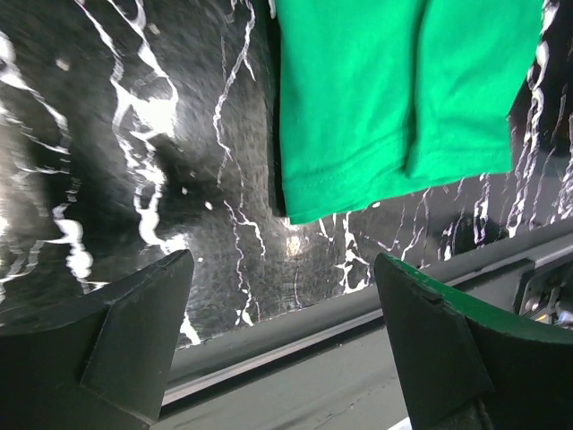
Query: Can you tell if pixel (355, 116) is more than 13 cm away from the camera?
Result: Yep
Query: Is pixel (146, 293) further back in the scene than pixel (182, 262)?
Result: Nope
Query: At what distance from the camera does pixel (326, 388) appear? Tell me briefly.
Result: From the viewpoint of this photo, pixel (326, 388) is 26.9 cm away.
